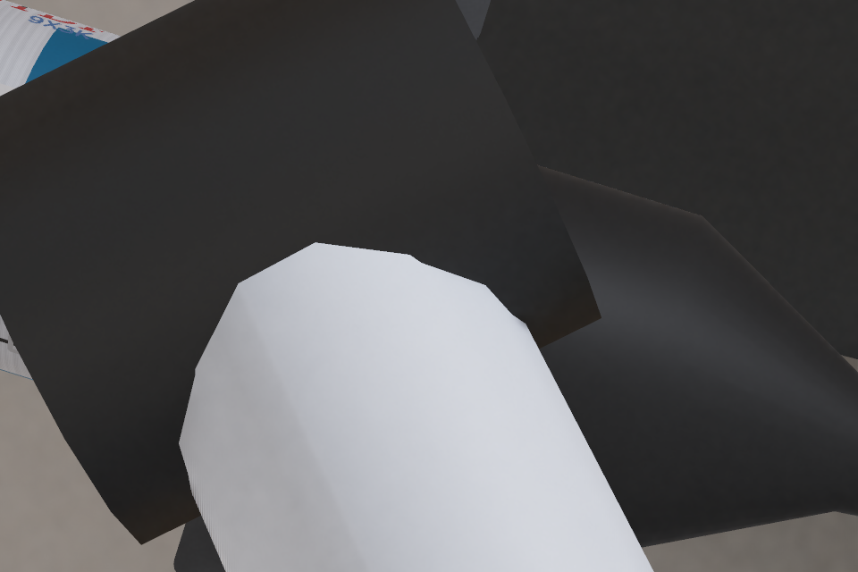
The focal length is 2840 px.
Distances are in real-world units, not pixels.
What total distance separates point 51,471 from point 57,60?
4.073 ft

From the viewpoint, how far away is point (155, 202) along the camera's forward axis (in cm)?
40.9

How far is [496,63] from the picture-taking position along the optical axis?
1387 mm

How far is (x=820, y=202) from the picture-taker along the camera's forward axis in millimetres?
1474

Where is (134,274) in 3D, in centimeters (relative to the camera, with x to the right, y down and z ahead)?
(-4.2, -0.2, 40.7)

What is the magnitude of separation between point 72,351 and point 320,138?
0.154 feet

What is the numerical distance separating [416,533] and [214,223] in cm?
5.6

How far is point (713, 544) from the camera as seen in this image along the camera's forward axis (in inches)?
72.51

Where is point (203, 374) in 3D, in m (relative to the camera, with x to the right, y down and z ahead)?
(-0.033, 0.013, 0.409)

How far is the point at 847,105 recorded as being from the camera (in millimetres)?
1284

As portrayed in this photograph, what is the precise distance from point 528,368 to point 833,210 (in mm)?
1093

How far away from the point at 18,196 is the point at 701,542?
4.793 feet

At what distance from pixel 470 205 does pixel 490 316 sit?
17 millimetres

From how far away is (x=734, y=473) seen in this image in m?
0.672

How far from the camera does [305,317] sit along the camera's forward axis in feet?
1.324

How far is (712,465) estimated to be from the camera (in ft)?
2.193

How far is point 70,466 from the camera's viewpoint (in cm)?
189.3

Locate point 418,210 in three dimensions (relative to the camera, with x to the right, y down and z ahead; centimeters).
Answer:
(-0.1, -1.1, 40.9)
